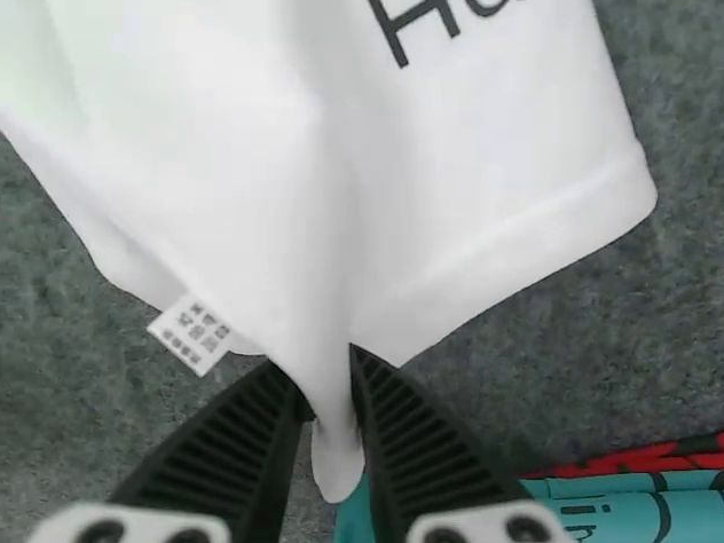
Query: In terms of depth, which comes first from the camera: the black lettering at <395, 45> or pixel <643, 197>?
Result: That would be the black lettering at <395, 45>.
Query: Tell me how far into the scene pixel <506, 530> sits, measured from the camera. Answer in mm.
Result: 74 millimetres from the camera.
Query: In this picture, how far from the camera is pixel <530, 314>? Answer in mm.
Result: The camera is 178 millimetres from pixel <530, 314>.
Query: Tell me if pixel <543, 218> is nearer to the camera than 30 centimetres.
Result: Yes
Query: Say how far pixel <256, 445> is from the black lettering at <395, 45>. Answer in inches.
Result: Estimated: 4 inches.
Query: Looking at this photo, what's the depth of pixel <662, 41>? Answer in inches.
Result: Estimated at 6 inches.
